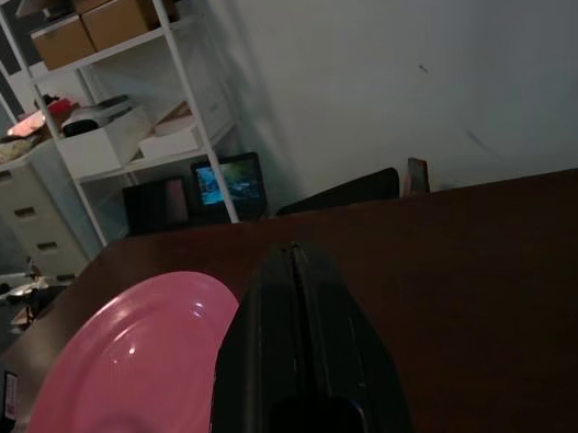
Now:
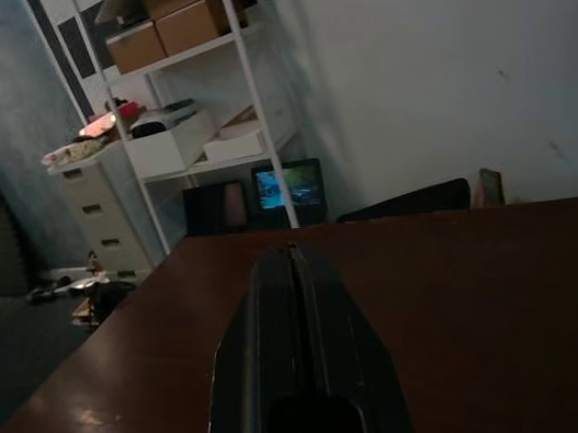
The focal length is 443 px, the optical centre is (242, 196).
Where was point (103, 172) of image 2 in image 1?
[35, 173]
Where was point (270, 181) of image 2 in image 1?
[210, 176]
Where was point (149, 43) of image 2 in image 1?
[76, 37]
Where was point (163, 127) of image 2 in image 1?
[96, 125]
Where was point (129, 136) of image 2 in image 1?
[61, 135]
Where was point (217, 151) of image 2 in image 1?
[153, 148]
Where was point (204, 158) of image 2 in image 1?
[140, 155]
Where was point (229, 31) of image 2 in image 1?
[159, 25]
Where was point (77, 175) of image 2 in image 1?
[6, 178]
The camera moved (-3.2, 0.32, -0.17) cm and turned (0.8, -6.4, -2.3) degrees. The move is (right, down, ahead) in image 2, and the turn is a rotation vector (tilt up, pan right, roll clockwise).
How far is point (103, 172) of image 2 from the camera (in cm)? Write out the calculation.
In image 1: (35, 173)
Lens distortion: small
Without the rotation = (35, 173) rotated by (-0.8, 6.4, 2.3) degrees = (94, 173)
Shift in x = 94 − 103 = -9 px, too small to triangulate
Depth by eye ≈ 133.1 cm
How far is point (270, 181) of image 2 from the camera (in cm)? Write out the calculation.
In image 1: (210, 176)
Lens distortion: small
Without the rotation = (210, 176) rotated by (-0.8, 6.4, 2.3) degrees = (260, 182)
Shift in x = 260 − 270 = -10 px
Pixels from centre = 260 − 242 = 18 px
Depth = (focal length × move right − pixels from centre × move ahead) ÷ shift = (443 × (-3.2) − 18 × (-0.17)) ÷ (-10) = (-1417.6 − (-3.06)) ÷ (-10) = -1414.54 ÷ (-10) = 141.5 cm
